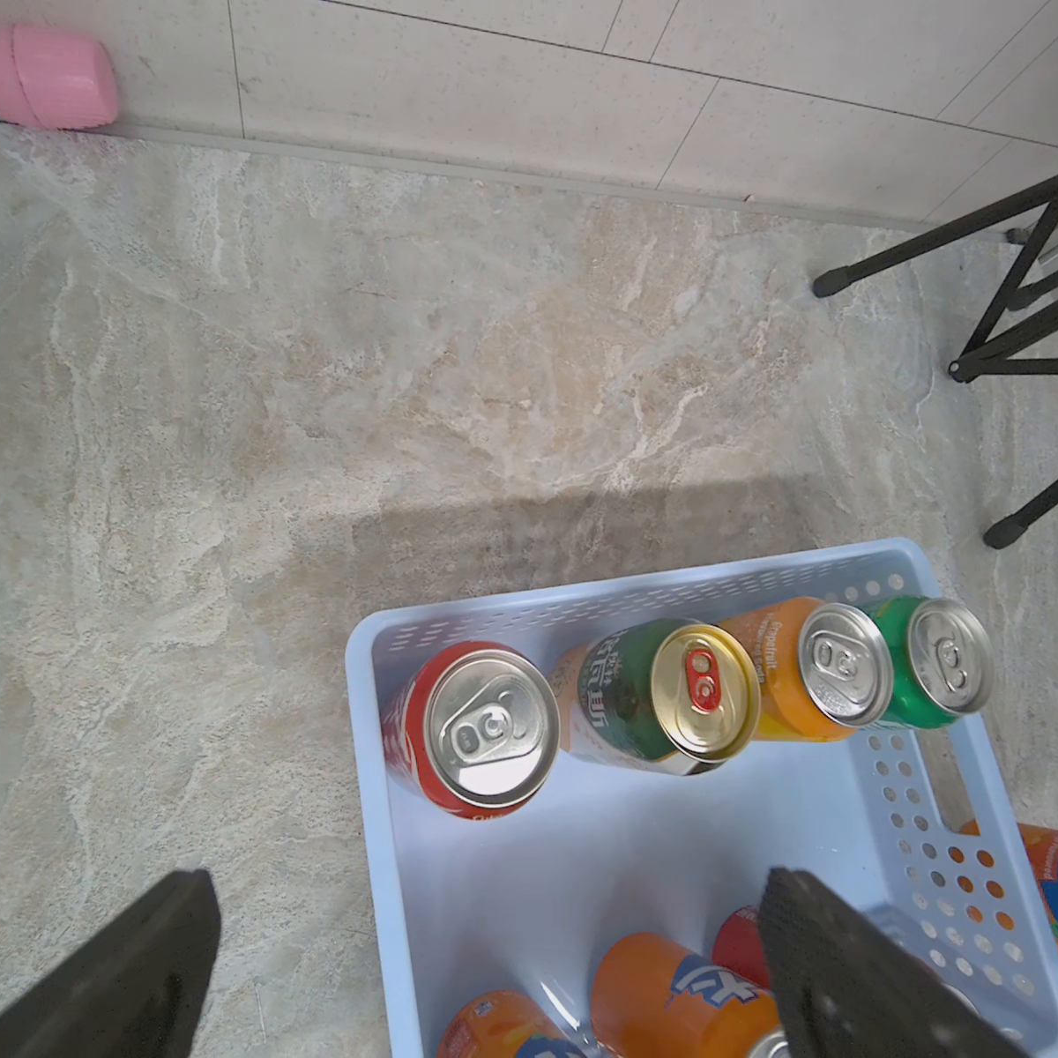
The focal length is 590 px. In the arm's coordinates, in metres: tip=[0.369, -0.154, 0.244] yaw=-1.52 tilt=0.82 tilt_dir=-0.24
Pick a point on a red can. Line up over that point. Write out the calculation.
Red can: pixel (472, 718)
Going straight down, the gripper lands at: (381, 812)
Error right in the picture ≈ 0.028 m
Error up in the picture ≈ 0.032 m
Picture right, in the arm's axes = (cos(yaw), sin(yaw)) = (cos(-1.52), sin(-1.52)) = (0.051, -0.999)
Picture up, in the arm's axes = (-sin(yaw), cos(yaw)) = (0.999, 0.051)
Move = error right * picture right + error up * picture up = 0.028 * (0.051, -0.999) + 0.032 * (0.999, 0.051) = (0.033, -0.026) m
New position = tip + move = (0.369, -0.154) + (0.033, -0.026) = (0.402, -0.180) m
Length of the move = sqrt(0.033^2 + (-0.026)^2) = 0.042 m
Lined up before moving (within 0.02 m)? 0.042 >= 0.02, so no
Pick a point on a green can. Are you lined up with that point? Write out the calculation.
Green can: pixel (935, 633)
Going straight down, the gripper lands at: (381, 812)
Error right in the picture ≈ 0.263 m
Error up in the picture ≈ 0.073 m
Picture right, in the arm's axes = (cos(yaw), sin(yaw)) = (cos(-1.52), sin(-1.52)) = (0.051, -0.999)
Picture up, in the arm's axes = (-sin(yaw), cos(yaw)) = (0.999, 0.051)
Move = error right * picture right + error up * picture up = 0.263 * (0.051, -0.999) + 0.073 * (0.999, 0.051) = (0.086, -0.259) m
New position = tip + move = (0.369, -0.154) + (0.086, -0.259) = (0.455, -0.413) m
Length of the move = sqrt(0.086^2 + (-0.259)^2) = 0.273 m
Lined up (within 0.02 m)? 0.273 >= 0.02, so no
